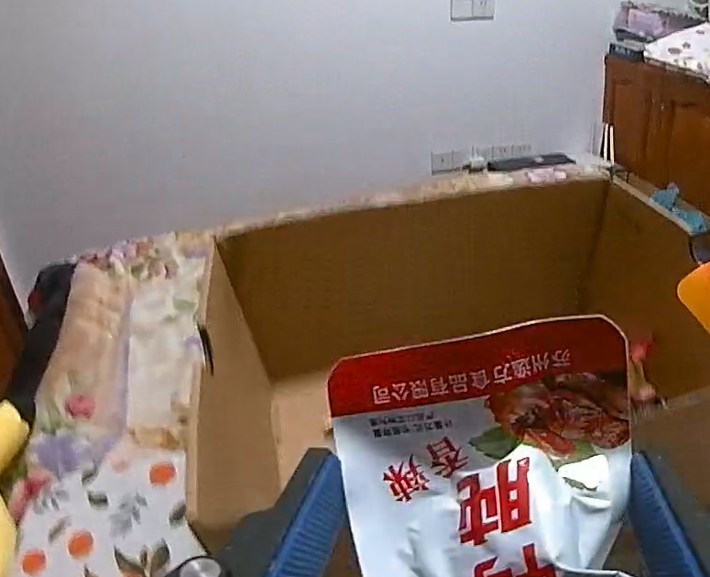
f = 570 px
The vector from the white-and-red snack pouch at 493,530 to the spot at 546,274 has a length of 0.359 meters.
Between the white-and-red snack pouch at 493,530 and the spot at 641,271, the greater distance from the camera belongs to the spot at 641,271.
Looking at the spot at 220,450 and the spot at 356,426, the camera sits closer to the spot at 356,426.
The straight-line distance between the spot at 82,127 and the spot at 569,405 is 2.099 meters.
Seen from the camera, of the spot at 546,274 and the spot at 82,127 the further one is the spot at 82,127.
